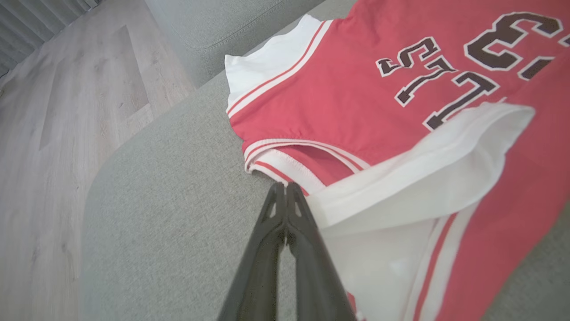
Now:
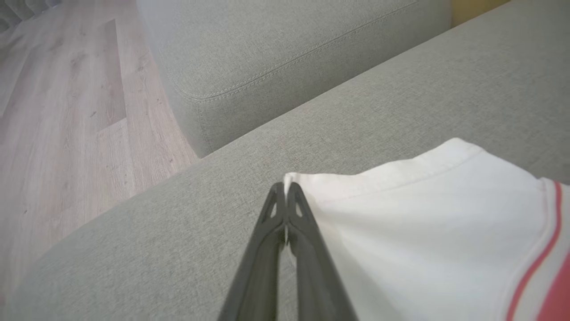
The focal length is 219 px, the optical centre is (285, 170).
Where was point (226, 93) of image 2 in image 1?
[223, 41]
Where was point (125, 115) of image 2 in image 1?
[148, 101]
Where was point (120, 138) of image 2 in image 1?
[146, 119]
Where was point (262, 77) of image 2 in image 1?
[248, 25]
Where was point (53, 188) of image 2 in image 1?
[97, 166]
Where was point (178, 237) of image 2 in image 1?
[197, 107]
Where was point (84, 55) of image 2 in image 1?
[105, 60]
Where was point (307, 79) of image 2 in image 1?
[284, 23]
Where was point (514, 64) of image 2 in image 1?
out of view
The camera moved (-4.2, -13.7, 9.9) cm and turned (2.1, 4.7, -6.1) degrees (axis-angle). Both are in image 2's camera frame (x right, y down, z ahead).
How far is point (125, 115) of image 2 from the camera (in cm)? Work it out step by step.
In image 1: (148, 101)
Lens distortion: small
Corrected for the turn = (148, 101) rotated by (-2.1, -4.7, 6.1) degrees = (132, 90)
Disparity in y = 90 - 115 = -25 px
Pixels from centre = 90 - 170 = -80 px
Depth = (focal length * move down - pixels from centre * move ahead) / disparity = (219 * (-13.7) - (-80) * 9.9) / (-25) = (-3000.3 - (-792)) / (-25) = -2208.3 / (-25) = 88.3 cm
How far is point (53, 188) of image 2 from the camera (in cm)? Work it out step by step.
In image 1: (97, 166)
Lens distortion: too large to triangulate
Estimated depth ~ 73.5 cm
